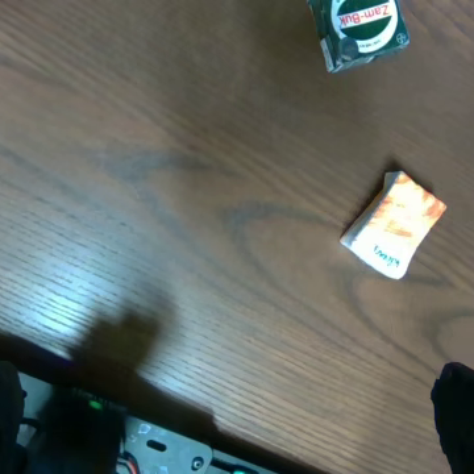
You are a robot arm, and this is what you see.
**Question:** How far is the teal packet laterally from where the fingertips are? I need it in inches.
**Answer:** 4.2 in to the right

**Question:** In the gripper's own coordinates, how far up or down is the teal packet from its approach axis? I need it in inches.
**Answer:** 2.7 in up

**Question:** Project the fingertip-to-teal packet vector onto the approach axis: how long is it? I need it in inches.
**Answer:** 11.3 in

